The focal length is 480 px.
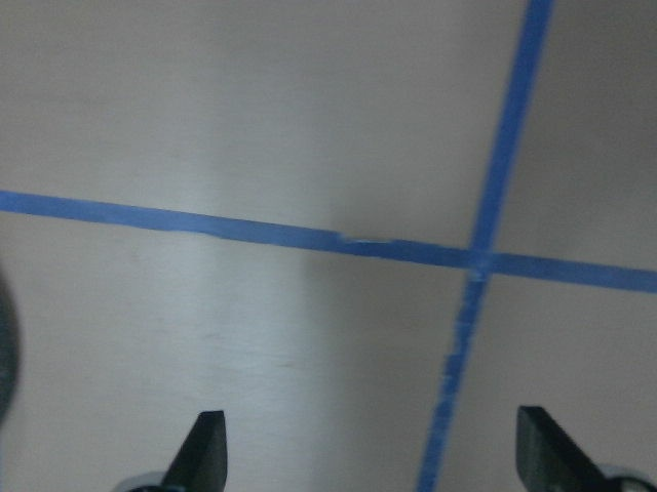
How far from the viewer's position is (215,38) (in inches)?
7.88

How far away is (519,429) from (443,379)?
86mm

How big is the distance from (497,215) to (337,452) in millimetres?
143

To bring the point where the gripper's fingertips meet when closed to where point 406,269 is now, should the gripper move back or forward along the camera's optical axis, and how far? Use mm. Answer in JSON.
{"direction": "forward", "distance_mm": 57}

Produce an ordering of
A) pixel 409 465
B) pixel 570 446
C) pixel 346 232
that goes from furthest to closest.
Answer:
pixel 409 465, pixel 346 232, pixel 570 446

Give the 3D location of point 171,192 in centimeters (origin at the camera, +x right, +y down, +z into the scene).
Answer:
(-7.3, -2.6, 21.9)

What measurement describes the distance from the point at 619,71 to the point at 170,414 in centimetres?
26.0

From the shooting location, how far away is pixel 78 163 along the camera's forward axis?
8.65 inches

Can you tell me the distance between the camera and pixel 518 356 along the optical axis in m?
0.222

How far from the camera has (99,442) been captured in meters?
0.257

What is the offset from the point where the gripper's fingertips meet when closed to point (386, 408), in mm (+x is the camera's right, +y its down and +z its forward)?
(15, 22, 75)

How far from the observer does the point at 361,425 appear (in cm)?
23.9

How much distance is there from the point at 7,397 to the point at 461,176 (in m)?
0.252

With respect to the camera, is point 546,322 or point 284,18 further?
point 546,322

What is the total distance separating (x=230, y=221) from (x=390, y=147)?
0.262 feet

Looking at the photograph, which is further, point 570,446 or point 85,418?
point 85,418

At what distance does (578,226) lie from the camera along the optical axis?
20.5 cm

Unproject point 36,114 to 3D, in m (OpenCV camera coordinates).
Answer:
(-0.134, -0.061, 0.216)

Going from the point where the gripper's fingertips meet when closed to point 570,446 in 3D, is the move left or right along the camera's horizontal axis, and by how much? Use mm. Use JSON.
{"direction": "right", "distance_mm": 47}

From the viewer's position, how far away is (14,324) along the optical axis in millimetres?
244

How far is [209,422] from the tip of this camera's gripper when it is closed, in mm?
54

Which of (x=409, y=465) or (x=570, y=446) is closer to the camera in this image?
(x=570, y=446)

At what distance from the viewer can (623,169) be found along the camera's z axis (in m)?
0.198

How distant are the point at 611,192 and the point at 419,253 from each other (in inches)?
3.30

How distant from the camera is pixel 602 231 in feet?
0.672

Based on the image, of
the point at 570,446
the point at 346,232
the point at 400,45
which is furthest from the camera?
the point at 346,232

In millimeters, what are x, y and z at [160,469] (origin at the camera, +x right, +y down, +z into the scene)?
(-92, 121, 258)
